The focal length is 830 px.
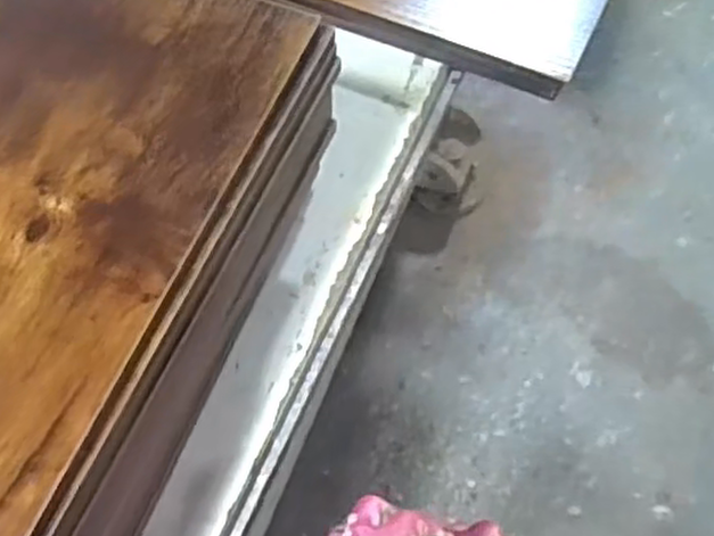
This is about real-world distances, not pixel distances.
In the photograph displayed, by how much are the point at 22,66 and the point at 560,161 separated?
1413 mm

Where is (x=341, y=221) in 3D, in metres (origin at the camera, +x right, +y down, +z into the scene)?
(-0.014, -0.039, 0.663)

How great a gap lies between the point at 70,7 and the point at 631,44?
1.67 meters

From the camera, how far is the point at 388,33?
712 mm

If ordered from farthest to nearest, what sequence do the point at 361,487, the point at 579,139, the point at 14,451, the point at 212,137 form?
the point at 579,139, the point at 361,487, the point at 212,137, the point at 14,451

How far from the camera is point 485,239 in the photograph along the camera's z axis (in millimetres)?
1641

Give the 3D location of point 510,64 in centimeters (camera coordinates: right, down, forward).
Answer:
(12.4, -16.9, 68.5)

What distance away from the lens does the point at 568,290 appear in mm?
1601

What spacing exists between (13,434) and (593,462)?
4.095 ft

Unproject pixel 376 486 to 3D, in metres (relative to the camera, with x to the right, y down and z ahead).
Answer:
(0.026, 0.356, 1.441)

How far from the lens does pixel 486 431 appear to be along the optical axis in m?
1.48

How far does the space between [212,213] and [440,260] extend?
1.22 metres

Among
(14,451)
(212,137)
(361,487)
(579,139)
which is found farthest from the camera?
(579,139)

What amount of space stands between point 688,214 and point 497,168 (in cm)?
37.3

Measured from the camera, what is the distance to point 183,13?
0.49 meters

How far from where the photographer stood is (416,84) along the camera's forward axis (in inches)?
28.39

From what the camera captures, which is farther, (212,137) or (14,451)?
(212,137)

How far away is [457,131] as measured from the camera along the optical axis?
1.60 m

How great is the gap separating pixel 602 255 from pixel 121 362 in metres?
1.34

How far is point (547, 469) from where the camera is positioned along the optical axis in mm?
1460

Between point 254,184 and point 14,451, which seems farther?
point 254,184

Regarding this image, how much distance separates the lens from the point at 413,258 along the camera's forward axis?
1627 mm

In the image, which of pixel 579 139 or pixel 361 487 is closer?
pixel 361 487
